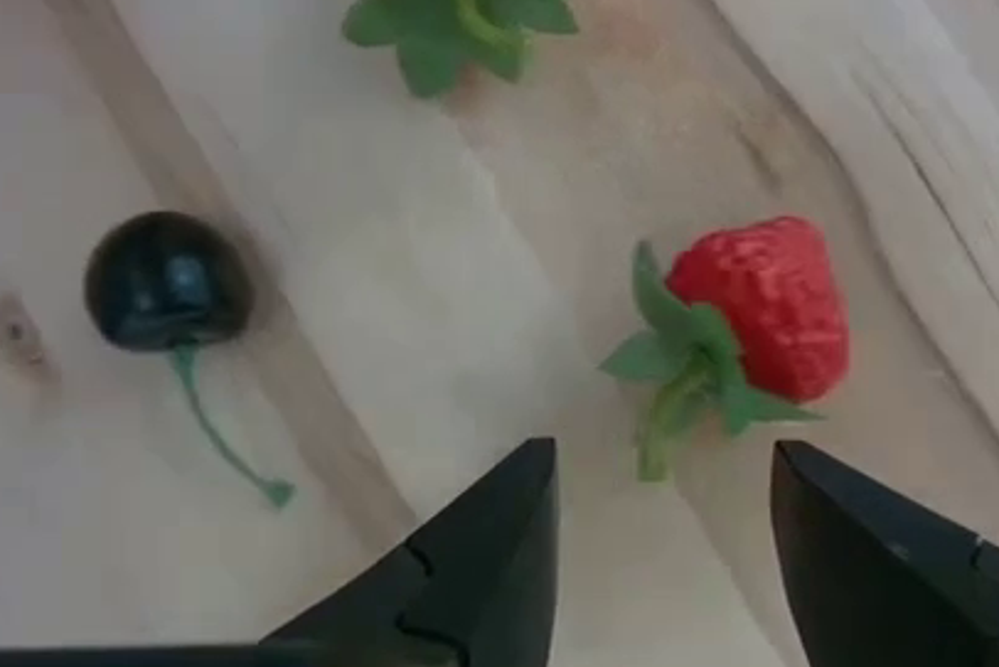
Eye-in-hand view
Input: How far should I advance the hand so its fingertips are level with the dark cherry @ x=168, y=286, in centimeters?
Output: 3.2 centimeters
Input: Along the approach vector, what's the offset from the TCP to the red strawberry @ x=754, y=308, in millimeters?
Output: 19 millimeters
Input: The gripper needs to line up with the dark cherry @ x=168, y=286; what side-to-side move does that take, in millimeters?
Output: 84 millimeters left
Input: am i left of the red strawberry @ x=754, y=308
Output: Yep
